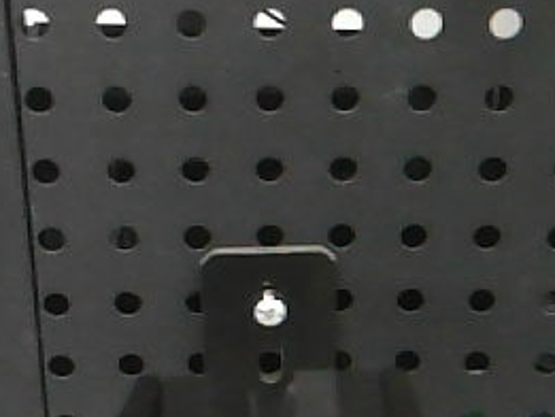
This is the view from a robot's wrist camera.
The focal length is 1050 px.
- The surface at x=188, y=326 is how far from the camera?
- 24 centimeters.
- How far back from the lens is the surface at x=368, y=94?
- 21 centimeters.
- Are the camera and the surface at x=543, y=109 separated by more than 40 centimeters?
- No.
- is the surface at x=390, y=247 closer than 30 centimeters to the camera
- Yes.
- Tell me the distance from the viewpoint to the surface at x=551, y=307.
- 24 centimeters.
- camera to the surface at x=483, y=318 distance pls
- 23 centimeters.
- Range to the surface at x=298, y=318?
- 23 centimeters.
